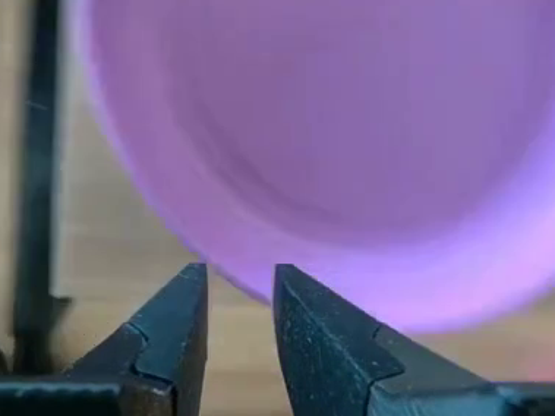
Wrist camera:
- deeper of the spot at pixel (19, 400) and the spot at pixel (40, 227): the spot at pixel (40, 227)
- deeper of the spot at pixel (88, 132) and the spot at pixel (119, 347): the spot at pixel (88, 132)
- deeper of the spot at pixel (91, 336) and the spot at pixel (153, 333): the spot at pixel (91, 336)
- Euclidean the spot at pixel (91, 336)–the spot at pixel (119, 347): 276 millimeters
